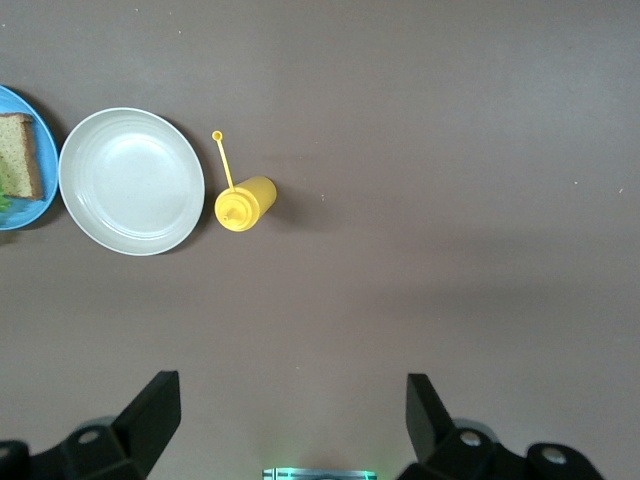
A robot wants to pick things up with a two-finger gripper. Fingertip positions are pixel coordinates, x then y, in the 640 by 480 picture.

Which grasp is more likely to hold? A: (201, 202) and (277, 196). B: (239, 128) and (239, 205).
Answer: A

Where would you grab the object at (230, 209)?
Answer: [[219, 235], [254, 172]]

